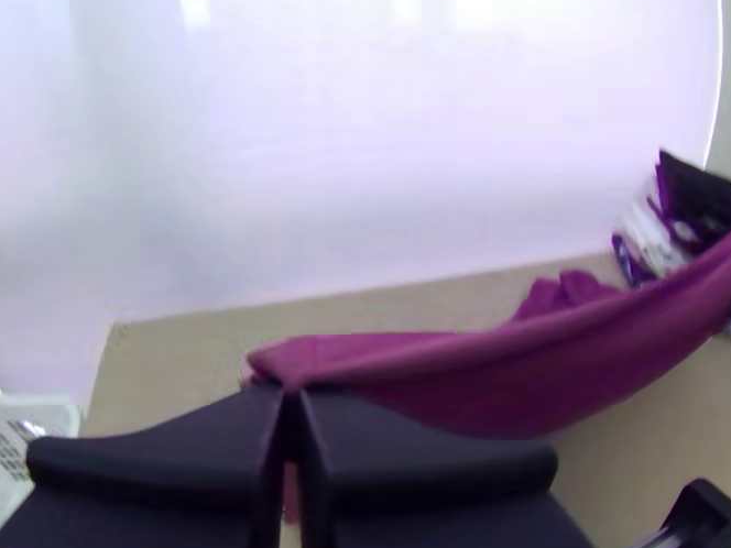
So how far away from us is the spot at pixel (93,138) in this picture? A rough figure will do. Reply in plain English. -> Roughly 364 mm from the viewpoint.
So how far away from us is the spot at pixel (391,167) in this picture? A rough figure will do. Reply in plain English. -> Roughly 521 mm from the viewpoint.
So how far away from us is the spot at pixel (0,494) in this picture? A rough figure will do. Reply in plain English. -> Roughly 376 mm from the viewpoint.
